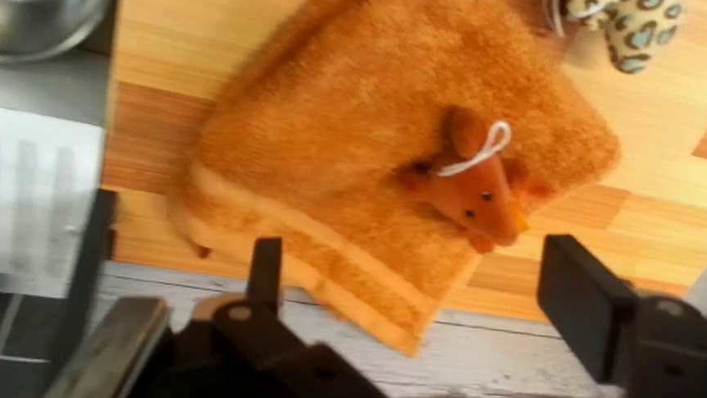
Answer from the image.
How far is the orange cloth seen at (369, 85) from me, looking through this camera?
~295 millimeters.
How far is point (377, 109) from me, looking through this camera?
~304 millimeters.
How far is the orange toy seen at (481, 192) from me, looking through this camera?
~322 millimeters.
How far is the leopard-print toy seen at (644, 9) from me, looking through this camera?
~288 millimeters.
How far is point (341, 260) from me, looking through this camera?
~351 millimeters.
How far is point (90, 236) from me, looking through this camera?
~297 millimeters.
